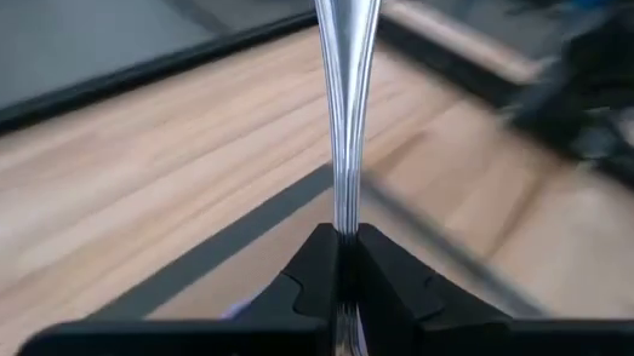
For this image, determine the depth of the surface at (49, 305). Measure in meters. It's roughly 0.268 m from the lens.
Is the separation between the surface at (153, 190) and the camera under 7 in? no
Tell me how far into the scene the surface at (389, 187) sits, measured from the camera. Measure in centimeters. About 40.1 cm.
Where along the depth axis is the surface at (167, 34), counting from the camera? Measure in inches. Close to 81.3 in.
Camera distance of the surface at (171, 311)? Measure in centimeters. Somewhere near 28.0 cm.
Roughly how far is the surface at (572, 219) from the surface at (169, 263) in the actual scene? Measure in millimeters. I'd say 400 mm.
